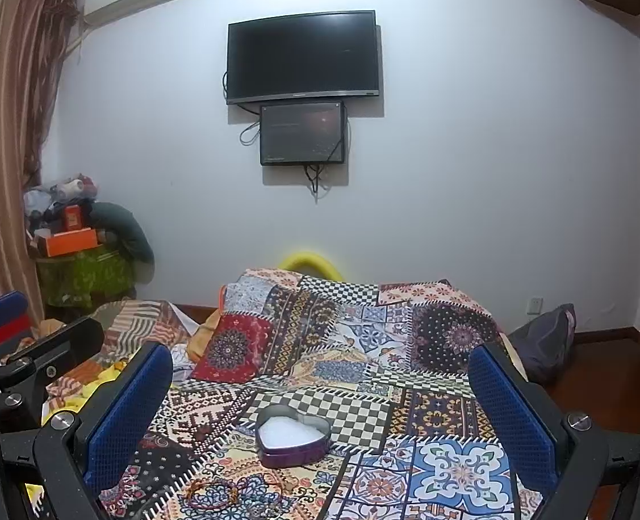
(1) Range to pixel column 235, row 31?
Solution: 1.41 m
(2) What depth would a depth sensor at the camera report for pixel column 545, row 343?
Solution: 1.33 m
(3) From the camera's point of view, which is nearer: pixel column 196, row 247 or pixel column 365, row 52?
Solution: pixel column 365, row 52
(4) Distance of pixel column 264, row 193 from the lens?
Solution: 1.67 m
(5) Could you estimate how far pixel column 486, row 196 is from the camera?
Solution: 1.51 m
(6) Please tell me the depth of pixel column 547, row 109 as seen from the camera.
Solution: 1.34 m
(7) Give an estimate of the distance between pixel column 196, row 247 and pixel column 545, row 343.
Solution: 1.81 m
